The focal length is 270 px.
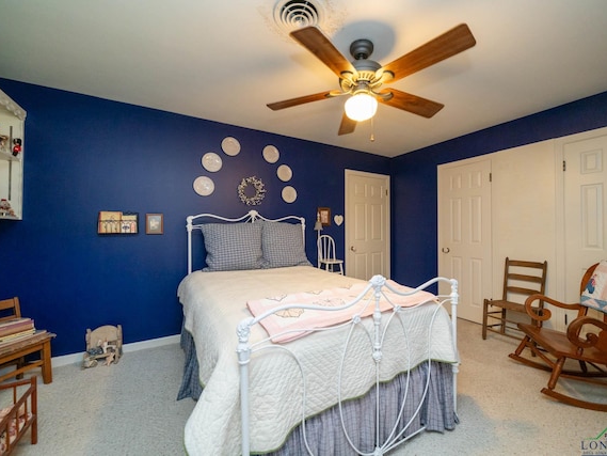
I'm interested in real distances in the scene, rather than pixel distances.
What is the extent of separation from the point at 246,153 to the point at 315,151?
3.29ft

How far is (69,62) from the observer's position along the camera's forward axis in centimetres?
205

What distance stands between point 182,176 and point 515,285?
3888mm

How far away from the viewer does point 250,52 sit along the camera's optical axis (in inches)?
74.1

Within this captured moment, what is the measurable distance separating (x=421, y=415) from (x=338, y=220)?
2.70 m

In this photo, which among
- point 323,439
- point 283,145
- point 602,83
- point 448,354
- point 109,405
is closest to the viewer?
point 323,439

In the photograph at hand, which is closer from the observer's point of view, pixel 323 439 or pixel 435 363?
pixel 323 439

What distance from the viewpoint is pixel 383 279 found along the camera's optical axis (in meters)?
1.28

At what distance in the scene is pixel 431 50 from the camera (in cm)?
133

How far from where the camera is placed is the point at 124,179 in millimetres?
2693

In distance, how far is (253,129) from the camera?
3.32 meters

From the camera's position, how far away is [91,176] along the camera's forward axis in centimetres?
257

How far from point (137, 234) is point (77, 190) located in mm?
606

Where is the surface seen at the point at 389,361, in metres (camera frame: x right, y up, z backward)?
(0.45, -0.69, -1.39)

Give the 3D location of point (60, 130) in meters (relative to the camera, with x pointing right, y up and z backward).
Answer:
(-2.14, 0.86, -2.46)

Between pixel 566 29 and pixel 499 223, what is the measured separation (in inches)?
80.4

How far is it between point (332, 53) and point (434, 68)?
3.52ft

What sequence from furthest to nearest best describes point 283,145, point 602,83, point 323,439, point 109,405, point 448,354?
point 283,145
point 602,83
point 109,405
point 448,354
point 323,439

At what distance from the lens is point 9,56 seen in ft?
6.50

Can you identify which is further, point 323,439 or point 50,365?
point 50,365

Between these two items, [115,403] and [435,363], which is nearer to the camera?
[435,363]

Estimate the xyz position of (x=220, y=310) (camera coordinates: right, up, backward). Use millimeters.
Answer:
(-453, -449, -1495)

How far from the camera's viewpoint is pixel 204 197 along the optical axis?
3.07 m
